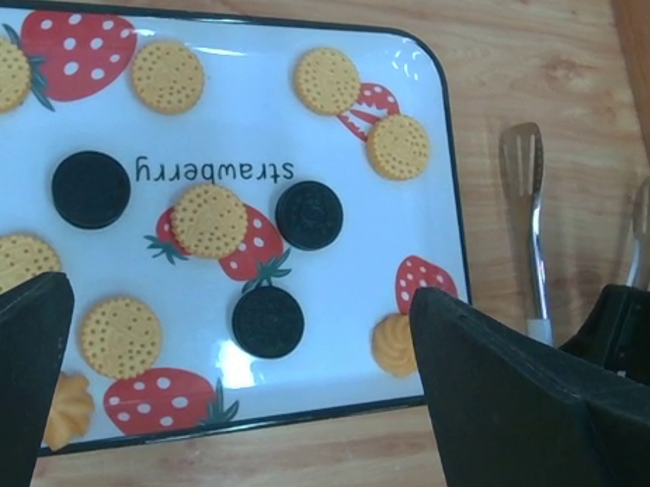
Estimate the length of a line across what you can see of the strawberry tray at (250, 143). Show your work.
True size ≈ 27.1 cm
Edge pixels: (189, 435), (192, 12)
Size in pixels = √((192 - 189)² + (435 - 12)²) = 423 px
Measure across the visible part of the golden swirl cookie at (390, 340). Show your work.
True size ≈ 4.1 cm
Edge pixels: (386, 315), (397, 376)
Size in pixels = √((397 - 386)² + (376 - 315)²) = 62 px
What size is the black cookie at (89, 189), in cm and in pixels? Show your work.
True size ≈ 4.5 cm
Edge pixels: (52, 189), (129, 189)
Size in pixels = 129 - 52 = 77 px
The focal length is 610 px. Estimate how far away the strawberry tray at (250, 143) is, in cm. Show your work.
Depth = focal length × true size / size in pixels = 610 × 27.1 / 423 = 39.1 cm
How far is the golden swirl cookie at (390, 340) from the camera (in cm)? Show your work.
Depth = focal length × true size / size in pixels = 610 × 4.1 / 62 = 40.3 cm
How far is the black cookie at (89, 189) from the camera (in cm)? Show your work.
Depth = focal length × true size / size in pixels = 610 × 4.5 / 77 = 35.6 cm
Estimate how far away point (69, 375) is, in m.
0.349
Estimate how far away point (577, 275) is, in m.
0.480
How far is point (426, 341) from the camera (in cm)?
13.5
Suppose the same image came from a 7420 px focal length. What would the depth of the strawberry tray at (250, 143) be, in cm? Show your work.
Depth = focal length × true size / size in pixels = 7420 × 27.1 / 423 = 475.4 cm
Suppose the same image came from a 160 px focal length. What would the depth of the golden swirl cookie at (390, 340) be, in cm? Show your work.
Depth = focal length × true size / size in pixels = 160 × 4.1 / 62 = 10.6 cm
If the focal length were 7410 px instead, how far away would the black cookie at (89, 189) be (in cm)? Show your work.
Depth = focal length × true size / size in pixels = 7410 × 4.5 / 77 = 433.1 cm
